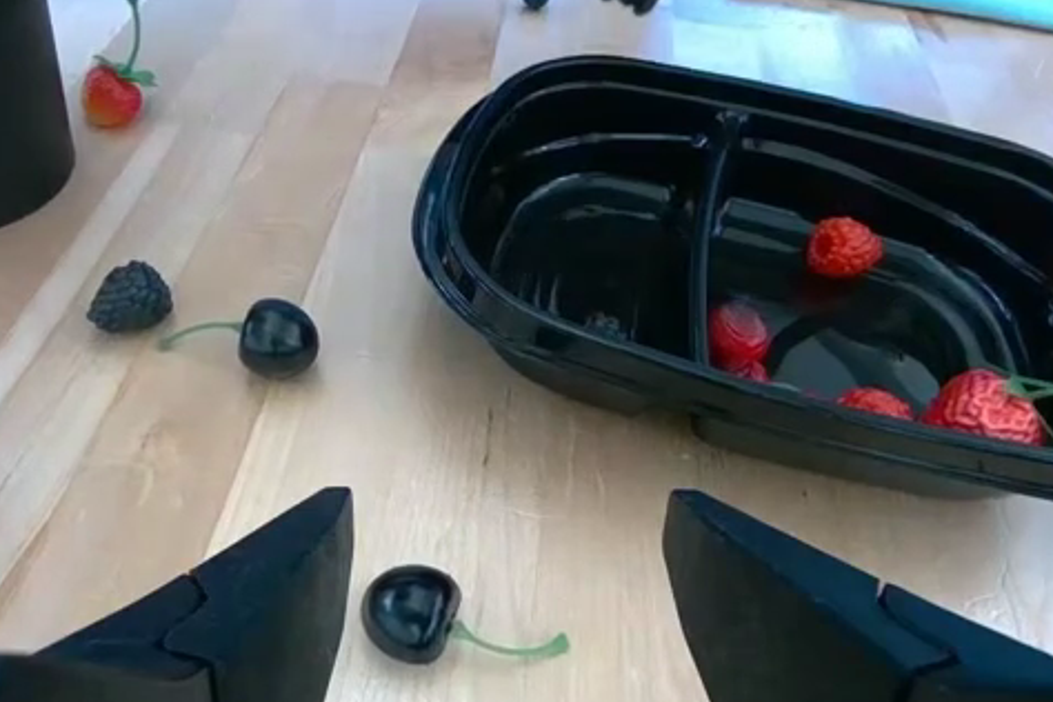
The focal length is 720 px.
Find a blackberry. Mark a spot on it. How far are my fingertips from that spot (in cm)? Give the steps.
Where the fingertips would meet: at (514, 522), depth ~ 11.0 cm
Blackberry: at (134, 296), depth ~ 23.8 cm
Forward = object depth - fingertip depth = 23.8 - 11.0 = 12.8 cm
Right of the fingertips ~ -11.4 cm
Down from the fingertips ~ -5.2 cm
Total distance = sqrt(forward**2 + right**2 + down**2) = sqrt(12.8**2 + (-11.4)**2 + (-5.2)**2) = 17.9 cm
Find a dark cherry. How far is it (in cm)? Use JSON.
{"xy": [409, 612], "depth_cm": 18.0}
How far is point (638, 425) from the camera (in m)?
0.240
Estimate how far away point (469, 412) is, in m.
0.238
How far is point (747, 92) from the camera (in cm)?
27.4
